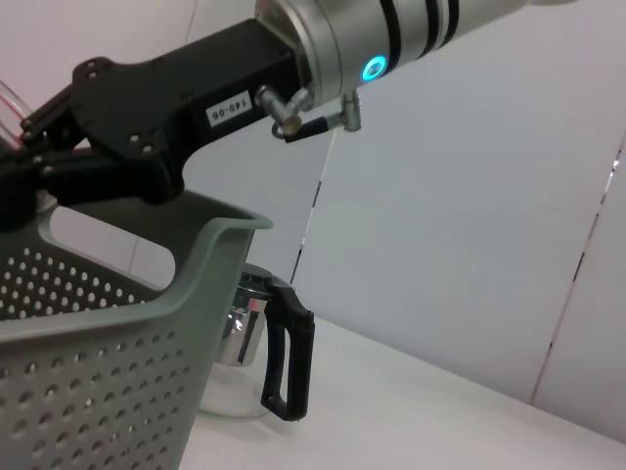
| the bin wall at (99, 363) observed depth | 0.217 metres |
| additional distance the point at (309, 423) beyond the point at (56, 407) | 0.344 metres |
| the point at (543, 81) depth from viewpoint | 0.812 metres |
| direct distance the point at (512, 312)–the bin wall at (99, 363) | 0.721 metres |
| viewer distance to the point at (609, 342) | 0.794 metres |
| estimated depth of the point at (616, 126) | 0.786 metres |
